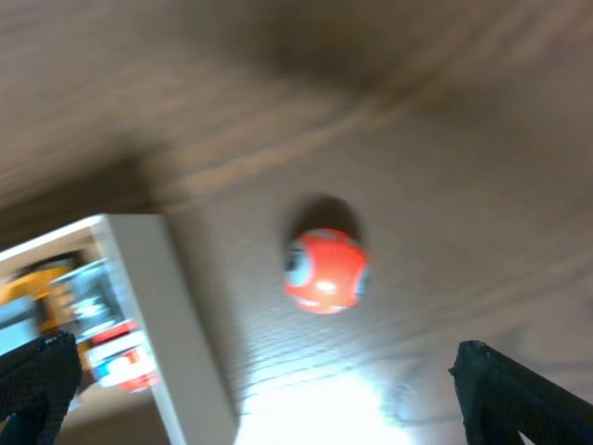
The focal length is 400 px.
<question>Does the TCP fall short of the red toy at 329,260 after 7.9 centimetres along its heading?</question>
<answer>Yes.</answer>
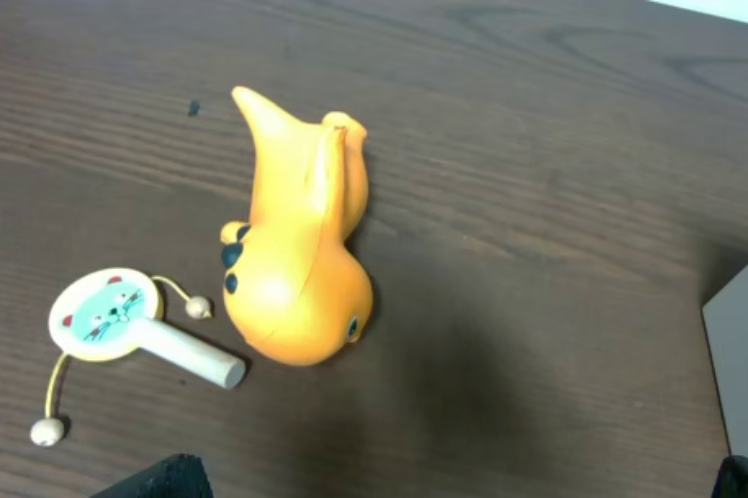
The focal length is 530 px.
<question>Does the TCP fall short of the yellow duck toy at 297,294 after 6 centimetres along its heading?</question>
<answer>Yes.</answer>
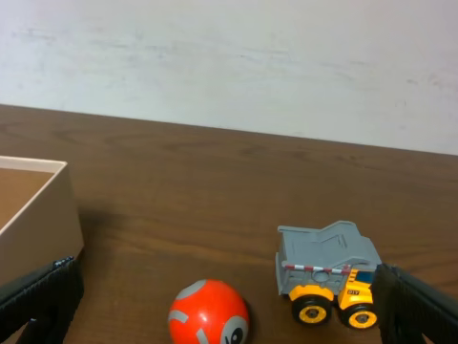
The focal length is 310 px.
<question>Does the TCP fall short of the red ball at 209,313 after 4 centimetres along its heading?</question>
<answer>Yes.</answer>
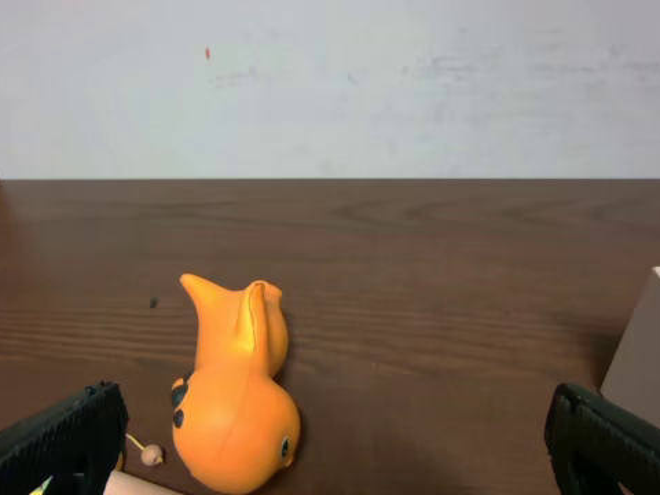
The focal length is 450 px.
<question>Does the TCP fall short of the orange duck-shaped toy at 235,413 after 20 centimetres along its heading?</question>
<answer>No.</answer>
